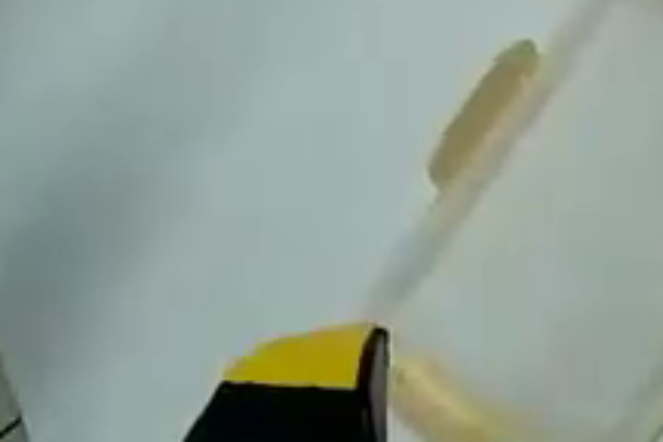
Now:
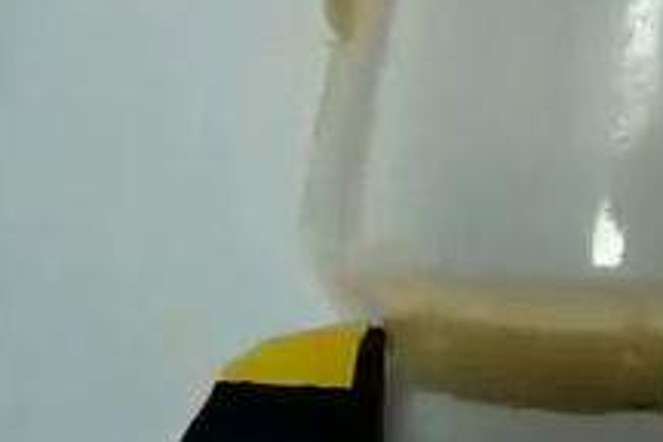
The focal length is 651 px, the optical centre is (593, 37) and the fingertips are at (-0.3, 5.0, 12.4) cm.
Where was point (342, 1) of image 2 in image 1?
[444, 168]
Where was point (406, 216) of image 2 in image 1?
[441, 315]
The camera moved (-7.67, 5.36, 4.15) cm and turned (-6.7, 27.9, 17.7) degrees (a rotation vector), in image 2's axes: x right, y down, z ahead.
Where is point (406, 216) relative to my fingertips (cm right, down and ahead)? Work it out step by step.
Same point in image 1: (441, 315)
Lens distortion: significant, but it mostly cancels in the depth
Corrected for the turn = (441, 315) rotated by (6.7, -27.9, -17.7) degrees = (166, 374)
Shift in x = 166 − 406 = -240 px
Pixels from centre = 166 − 593 = -427 px
Depth = (focal length × move right − pixels from centre × move ahead) ÷ shift = (651 × (-7.67) − (-427) × 4.15) ÷ (-240) = (-4993.17 − (-1772.05)) ÷ (-240) = -3221.12 ÷ (-240) = 13.4 cm
Right of the camera ≈ -4.1 cm
Down from the camera ≈ 3.9 cm
Offset = (right, down, depth) − fingertips = (-4.1, 3.9, 13.4) − (-0.3, 5.0, 12.4) = (-3.8, -1.1, 1.0) cm
Between the fingers? maybe
